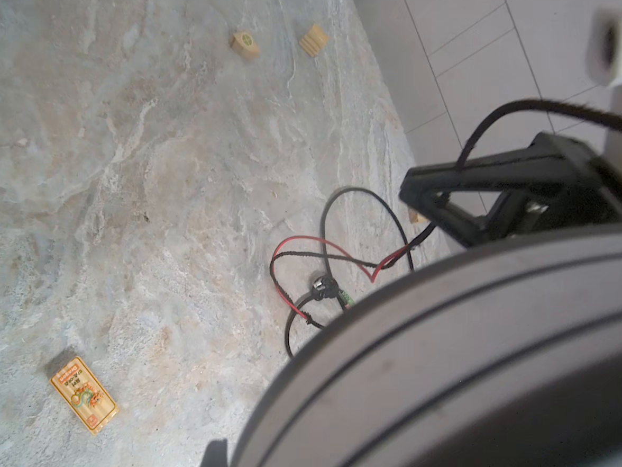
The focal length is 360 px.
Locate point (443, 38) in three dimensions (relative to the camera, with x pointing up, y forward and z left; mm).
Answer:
(310, 697, -213)

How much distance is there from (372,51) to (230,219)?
1.466ft

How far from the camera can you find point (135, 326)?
1.035 ft

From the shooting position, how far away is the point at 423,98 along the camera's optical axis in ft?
2.44

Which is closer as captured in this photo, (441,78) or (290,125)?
(290,125)

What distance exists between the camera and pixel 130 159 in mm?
346

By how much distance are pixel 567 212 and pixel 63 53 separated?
42.6 cm

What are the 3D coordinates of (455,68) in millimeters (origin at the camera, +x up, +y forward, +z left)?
(263, 701, -233)

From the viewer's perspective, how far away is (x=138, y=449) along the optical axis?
0.30 meters

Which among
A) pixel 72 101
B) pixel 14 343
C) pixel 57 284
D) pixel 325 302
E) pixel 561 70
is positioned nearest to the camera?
pixel 14 343

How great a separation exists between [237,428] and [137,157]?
0.970ft

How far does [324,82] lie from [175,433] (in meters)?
0.51

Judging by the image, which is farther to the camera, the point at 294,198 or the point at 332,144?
the point at 332,144

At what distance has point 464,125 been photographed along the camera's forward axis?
0.72 meters

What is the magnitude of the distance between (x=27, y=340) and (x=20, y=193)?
0.401 feet

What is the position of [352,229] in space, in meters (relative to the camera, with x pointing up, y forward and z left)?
(0.003, 0.561, -0.055)

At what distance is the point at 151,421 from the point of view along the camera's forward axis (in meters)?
0.31

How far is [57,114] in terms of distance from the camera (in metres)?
0.31

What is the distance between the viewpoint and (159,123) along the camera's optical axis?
1.244 feet

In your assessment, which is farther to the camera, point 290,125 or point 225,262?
point 290,125

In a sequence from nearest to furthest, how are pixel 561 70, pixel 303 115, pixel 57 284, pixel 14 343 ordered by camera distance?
pixel 14 343, pixel 57 284, pixel 303 115, pixel 561 70

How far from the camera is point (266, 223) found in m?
0.45

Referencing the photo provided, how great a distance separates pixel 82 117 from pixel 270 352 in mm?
318
